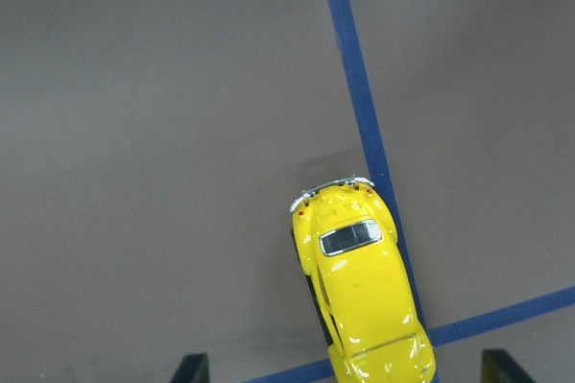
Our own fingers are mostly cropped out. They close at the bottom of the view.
(1) Is the gripper pointing at the car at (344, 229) tightly enough, meaning within 2 cm?
a: Yes
b: No
Solution: b
